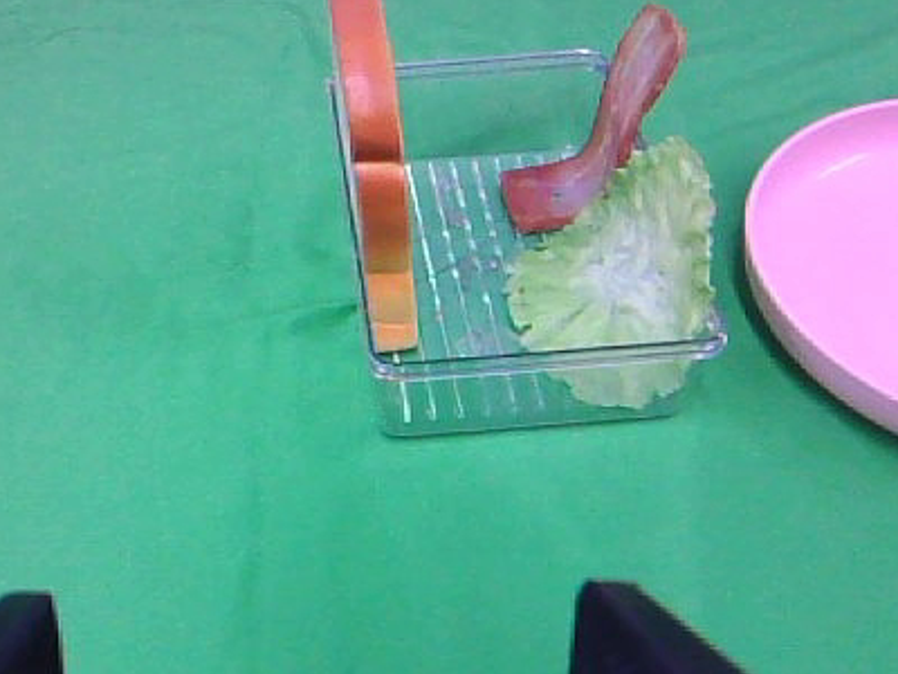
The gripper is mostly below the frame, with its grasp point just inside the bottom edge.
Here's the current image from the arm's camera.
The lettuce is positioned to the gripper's right.
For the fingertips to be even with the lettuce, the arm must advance 359 millimeters.
